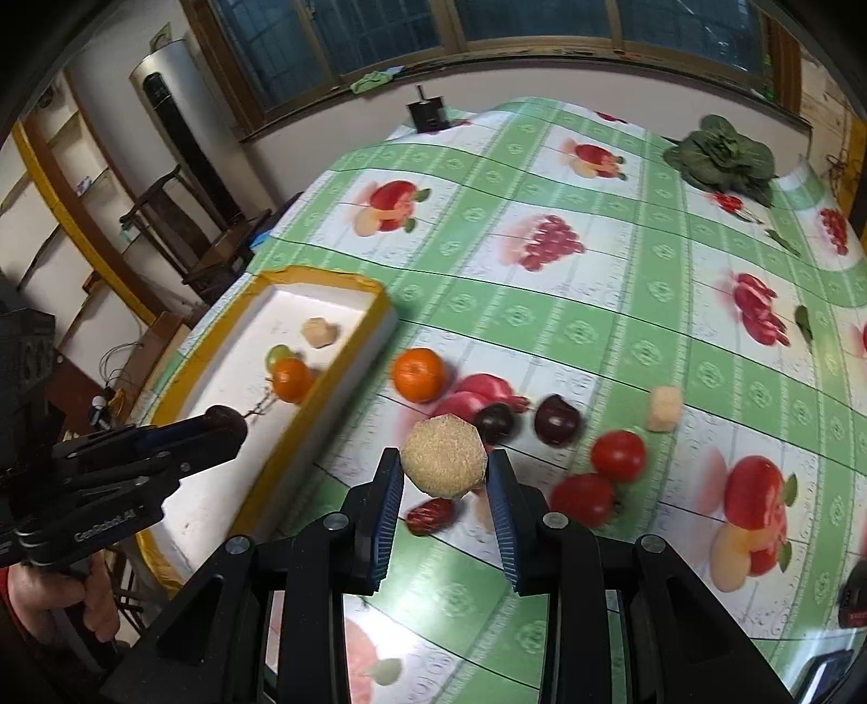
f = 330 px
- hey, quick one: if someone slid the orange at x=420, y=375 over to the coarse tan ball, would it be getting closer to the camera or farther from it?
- closer
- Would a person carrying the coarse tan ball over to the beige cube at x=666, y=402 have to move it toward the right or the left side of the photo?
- right
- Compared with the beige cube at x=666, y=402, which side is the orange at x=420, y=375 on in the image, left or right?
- left
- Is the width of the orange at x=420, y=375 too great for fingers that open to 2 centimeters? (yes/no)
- yes
